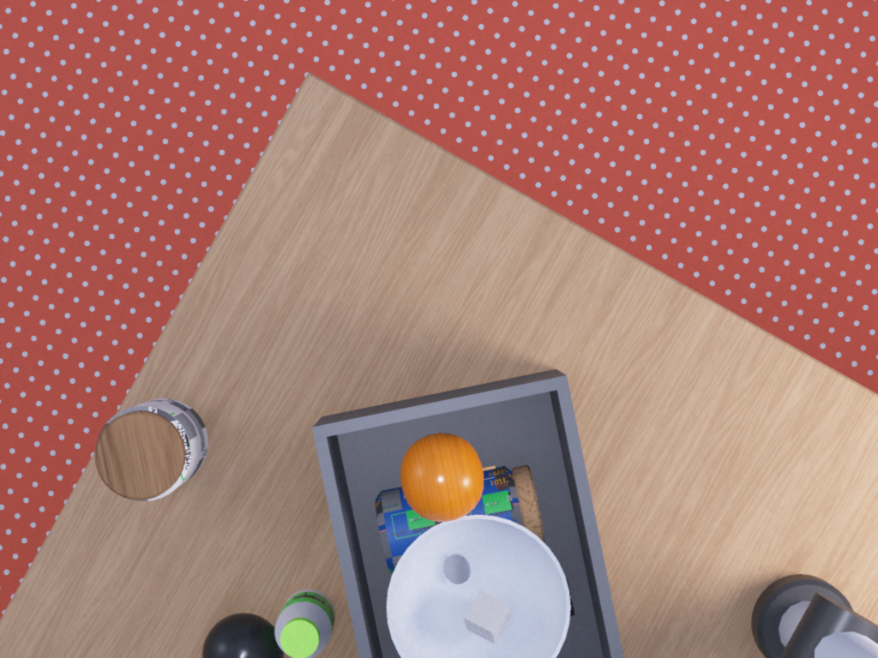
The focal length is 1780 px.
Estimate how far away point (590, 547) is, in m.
1.369
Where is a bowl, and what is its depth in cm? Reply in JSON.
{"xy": [496, 573], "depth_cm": 142.1}
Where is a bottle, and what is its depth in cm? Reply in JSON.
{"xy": [305, 624], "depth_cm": 138.6}
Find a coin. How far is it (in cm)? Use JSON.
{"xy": [457, 569], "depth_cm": 141.2}
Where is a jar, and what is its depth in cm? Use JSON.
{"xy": [151, 449], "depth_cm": 135.6}
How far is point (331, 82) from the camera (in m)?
2.319
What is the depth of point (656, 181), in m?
2.322
